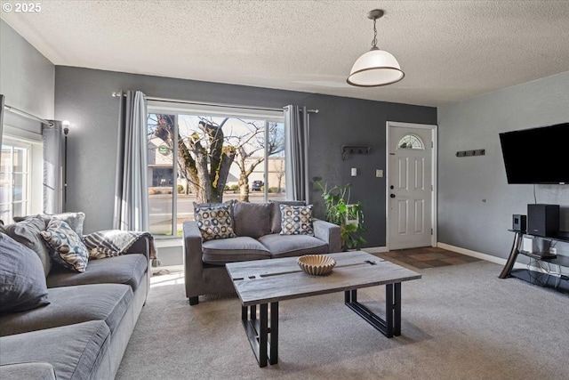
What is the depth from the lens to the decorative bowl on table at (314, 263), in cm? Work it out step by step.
Opposite edges: (297, 263), (336, 263)
Actual size across the view ≈ 28.3 cm
Size in the image = 336 - 297 = 39 px
Focal length ≈ 290 px
Distance = focal length · actual size / size in the image = 290 · 28.3 / 39 = 210.4 cm
